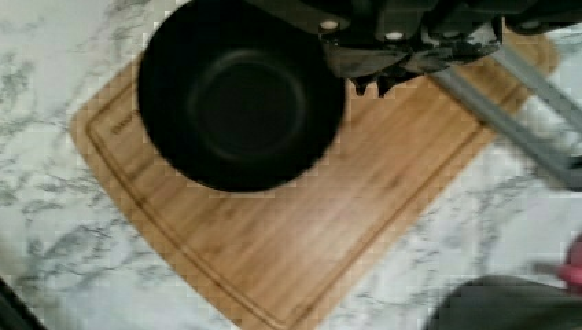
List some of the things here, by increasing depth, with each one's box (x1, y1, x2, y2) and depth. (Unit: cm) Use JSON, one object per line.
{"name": "gray metal tongs", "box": [431, 45, 582, 192], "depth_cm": 37.8}
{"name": "wooden cutting board", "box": [70, 59, 528, 330], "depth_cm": 38.5}
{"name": "black bowl", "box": [137, 0, 345, 192], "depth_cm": 40.3}

